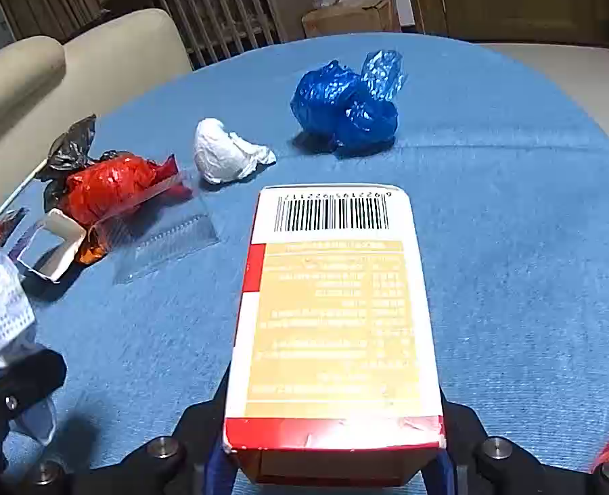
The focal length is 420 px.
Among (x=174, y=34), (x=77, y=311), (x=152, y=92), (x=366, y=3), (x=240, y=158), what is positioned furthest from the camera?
(x=366, y=3)

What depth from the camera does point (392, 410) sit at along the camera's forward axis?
3.11 inches

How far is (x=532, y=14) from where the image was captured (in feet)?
6.40

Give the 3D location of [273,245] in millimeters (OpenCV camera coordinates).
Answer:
(-8, -1, 112)

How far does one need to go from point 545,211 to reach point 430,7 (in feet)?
8.16

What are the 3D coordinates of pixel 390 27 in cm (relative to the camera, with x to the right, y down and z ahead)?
(48.2, -127.2, 212.5)

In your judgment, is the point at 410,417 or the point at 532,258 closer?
the point at 410,417

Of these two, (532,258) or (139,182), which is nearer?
(532,258)

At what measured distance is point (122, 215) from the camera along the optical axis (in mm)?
322

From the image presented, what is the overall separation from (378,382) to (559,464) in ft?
0.37

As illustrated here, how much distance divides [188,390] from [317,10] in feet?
8.01

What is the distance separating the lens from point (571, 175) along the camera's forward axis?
24.5cm

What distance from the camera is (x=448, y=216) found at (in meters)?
0.25

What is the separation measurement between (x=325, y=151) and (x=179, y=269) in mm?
159

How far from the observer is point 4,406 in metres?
0.12

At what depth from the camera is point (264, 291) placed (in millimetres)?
102

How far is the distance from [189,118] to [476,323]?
0.48 m

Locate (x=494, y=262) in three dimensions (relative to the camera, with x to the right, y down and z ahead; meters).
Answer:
(0.105, 0.008, 0.214)

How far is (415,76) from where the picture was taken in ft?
1.43

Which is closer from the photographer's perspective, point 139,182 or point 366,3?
point 139,182

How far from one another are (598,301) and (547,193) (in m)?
0.09

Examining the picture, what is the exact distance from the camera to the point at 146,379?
22.6 centimetres

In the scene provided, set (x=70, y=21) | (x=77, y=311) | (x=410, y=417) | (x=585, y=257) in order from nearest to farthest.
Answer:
1. (x=410, y=417)
2. (x=585, y=257)
3. (x=77, y=311)
4. (x=70, y=21)
